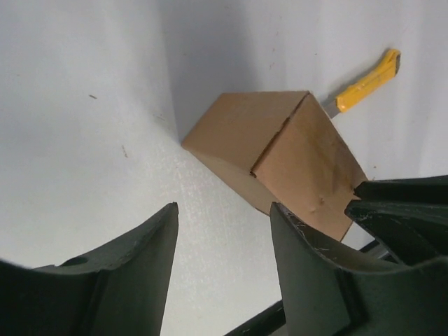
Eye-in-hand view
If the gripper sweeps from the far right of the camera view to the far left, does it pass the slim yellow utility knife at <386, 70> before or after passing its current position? Before
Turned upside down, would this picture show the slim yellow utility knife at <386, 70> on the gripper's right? No
